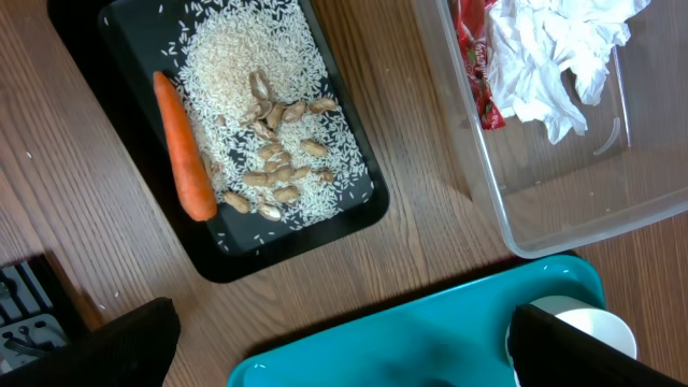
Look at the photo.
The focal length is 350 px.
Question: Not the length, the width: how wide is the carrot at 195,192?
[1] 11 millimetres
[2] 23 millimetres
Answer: 2

